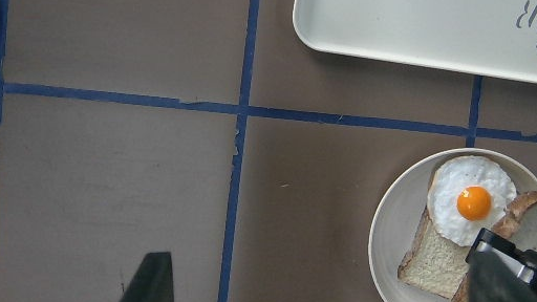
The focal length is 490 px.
[request] Without any mirroring error, which side of the gripper does the fried egg @ x=470, y=193 show up on in the camera image, right or left?
[reply] Right
[request] After a vertical cut through the gripper's center, which piece, right or left, should I keep to hold on to the fried egg @ x=470, y=193?
[reply] Right
